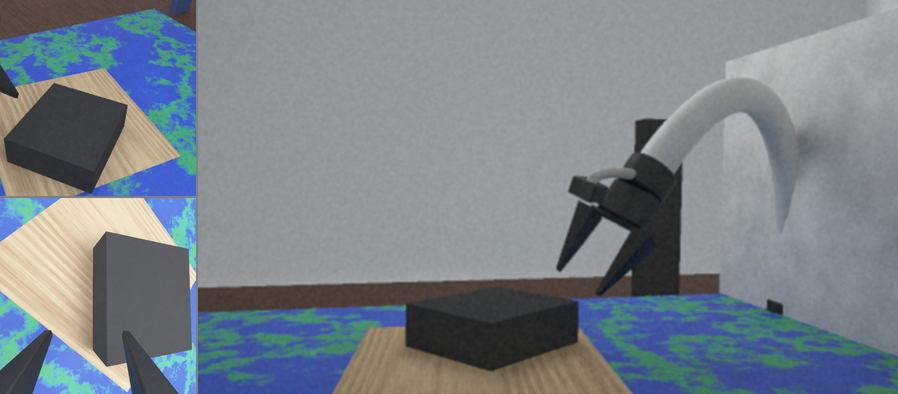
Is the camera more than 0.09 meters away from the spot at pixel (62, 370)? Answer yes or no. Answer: Yes.
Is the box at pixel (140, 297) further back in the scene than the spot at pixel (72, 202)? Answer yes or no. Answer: No.
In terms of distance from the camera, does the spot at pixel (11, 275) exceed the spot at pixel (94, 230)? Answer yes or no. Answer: No.
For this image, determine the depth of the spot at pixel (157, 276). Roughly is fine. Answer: ~0.20 meters.
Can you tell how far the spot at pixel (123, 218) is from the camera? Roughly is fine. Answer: ~0.25 meters.
